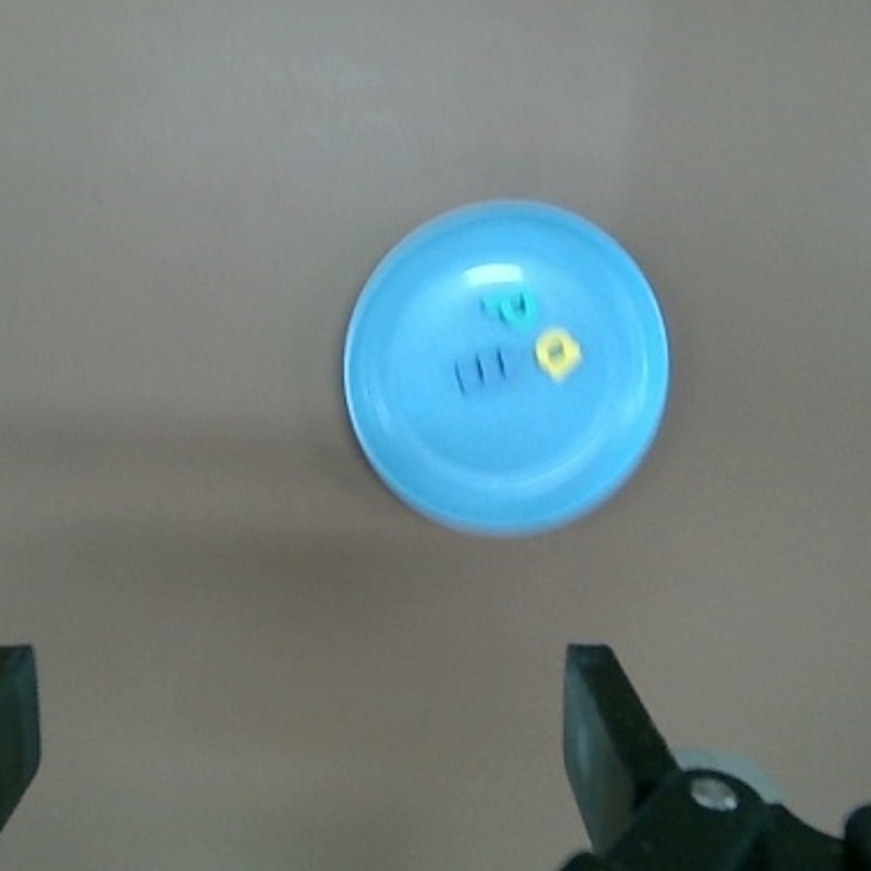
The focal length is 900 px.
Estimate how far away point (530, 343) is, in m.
0.555
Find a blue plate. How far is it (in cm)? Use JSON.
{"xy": [504, 352], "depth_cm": 55.3}
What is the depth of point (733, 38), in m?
0.554
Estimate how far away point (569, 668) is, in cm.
14.6
